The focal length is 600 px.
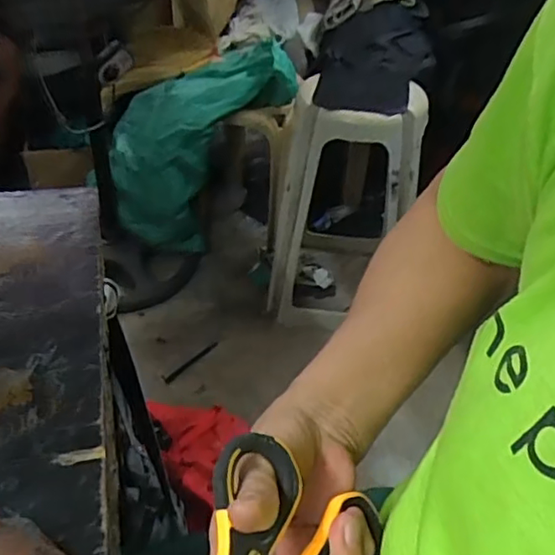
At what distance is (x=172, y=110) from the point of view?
4.713 ft

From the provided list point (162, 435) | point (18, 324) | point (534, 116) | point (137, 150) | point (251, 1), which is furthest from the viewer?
point (251, 1)

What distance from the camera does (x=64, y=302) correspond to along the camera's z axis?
47.3 cm

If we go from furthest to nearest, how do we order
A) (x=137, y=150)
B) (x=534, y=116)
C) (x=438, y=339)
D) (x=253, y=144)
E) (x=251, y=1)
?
(x=253, y=144) → (x=251, y=1) → (x=137, y=150) → (x=438, y=339) → (x=534, y=116)

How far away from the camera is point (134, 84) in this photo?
163.8 centimetres

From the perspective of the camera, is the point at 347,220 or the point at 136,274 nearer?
the point at 136,274

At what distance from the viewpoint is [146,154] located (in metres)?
1.556

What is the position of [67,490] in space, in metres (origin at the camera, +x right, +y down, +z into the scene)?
(-0.122, 0.124, 0.340)

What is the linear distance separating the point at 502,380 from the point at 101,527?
0.758ft

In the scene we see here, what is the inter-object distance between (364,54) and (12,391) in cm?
135.7

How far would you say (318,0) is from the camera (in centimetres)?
170.6

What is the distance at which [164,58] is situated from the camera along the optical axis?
65.70 inches

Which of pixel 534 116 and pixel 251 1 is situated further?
pixel 251 1

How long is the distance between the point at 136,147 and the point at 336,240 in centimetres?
60.9

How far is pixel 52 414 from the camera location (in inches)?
15.20

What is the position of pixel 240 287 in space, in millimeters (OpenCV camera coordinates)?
(-103, 27, 1643)

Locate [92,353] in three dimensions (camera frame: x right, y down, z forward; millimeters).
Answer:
(-135, 55, 431)

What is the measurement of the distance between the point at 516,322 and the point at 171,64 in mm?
1631

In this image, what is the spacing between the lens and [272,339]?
148.4 centimetres

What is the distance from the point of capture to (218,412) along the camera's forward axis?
1.049 metres

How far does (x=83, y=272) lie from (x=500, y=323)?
36.3cm

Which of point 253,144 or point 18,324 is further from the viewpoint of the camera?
point 253,144

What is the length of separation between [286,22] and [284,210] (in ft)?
2.773
